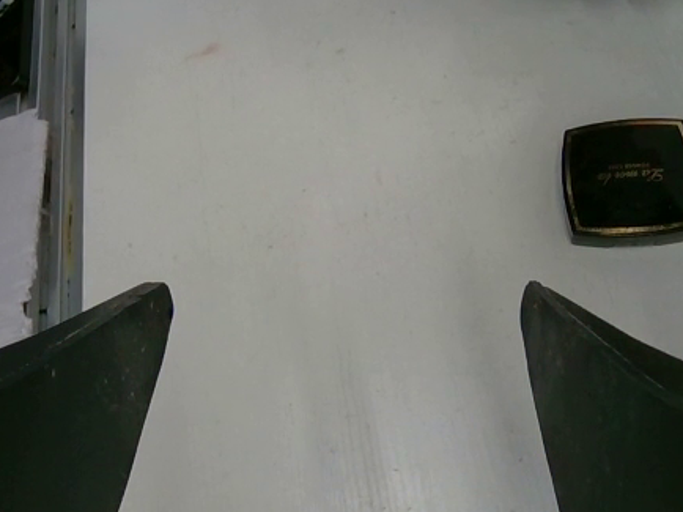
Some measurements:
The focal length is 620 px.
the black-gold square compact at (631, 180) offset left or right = Right: 14.0 cm.
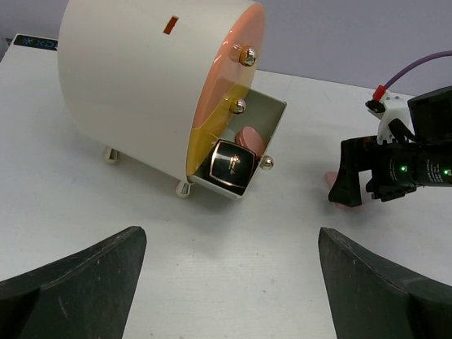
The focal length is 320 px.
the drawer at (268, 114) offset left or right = Right: 4.7 cm.
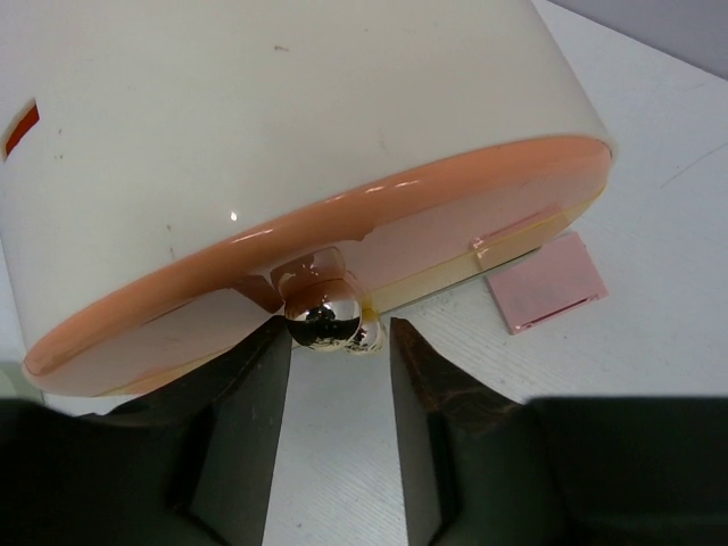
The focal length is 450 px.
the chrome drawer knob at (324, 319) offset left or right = Left: 0.3 cm.
